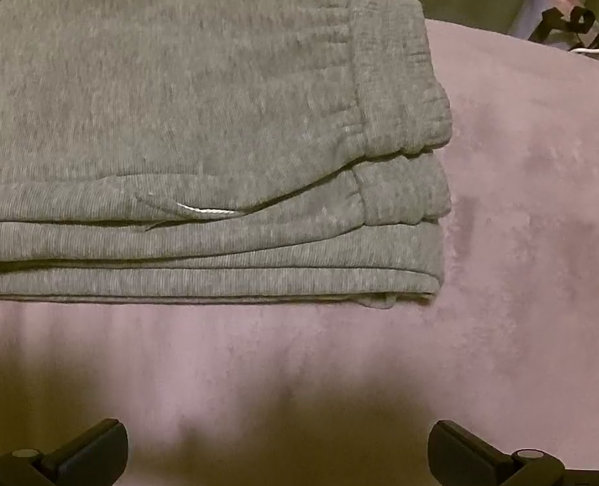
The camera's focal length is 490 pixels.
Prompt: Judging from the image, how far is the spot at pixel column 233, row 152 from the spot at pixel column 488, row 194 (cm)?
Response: 17.7 centimeters

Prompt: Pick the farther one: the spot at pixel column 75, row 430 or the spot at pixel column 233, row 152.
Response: the spot at pixel column 233, row 152

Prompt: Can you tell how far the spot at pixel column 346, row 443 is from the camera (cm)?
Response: 22.7 centimeters

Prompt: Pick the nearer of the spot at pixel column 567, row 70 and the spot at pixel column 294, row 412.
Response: the spot at pixel column 294, row 412

